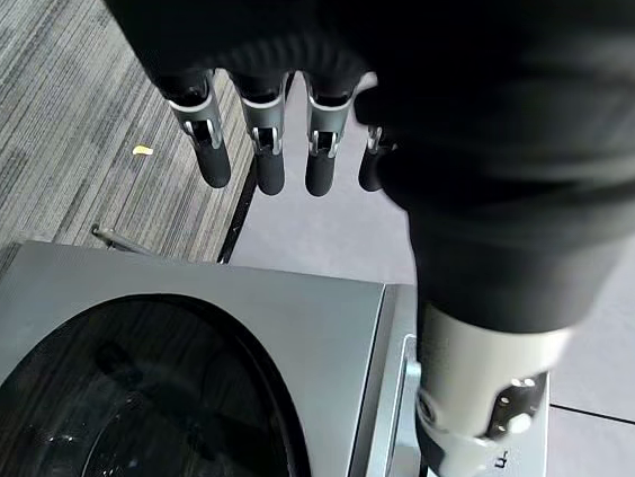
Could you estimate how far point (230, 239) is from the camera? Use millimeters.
~1140 millimeters

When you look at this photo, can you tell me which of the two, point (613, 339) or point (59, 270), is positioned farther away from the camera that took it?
Point (613, 339)

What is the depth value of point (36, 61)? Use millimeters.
~638 millimeters

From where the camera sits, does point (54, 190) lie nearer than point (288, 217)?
Yes

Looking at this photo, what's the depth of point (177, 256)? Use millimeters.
~961 millimeters

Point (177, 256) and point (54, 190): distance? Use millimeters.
~344 millimeters

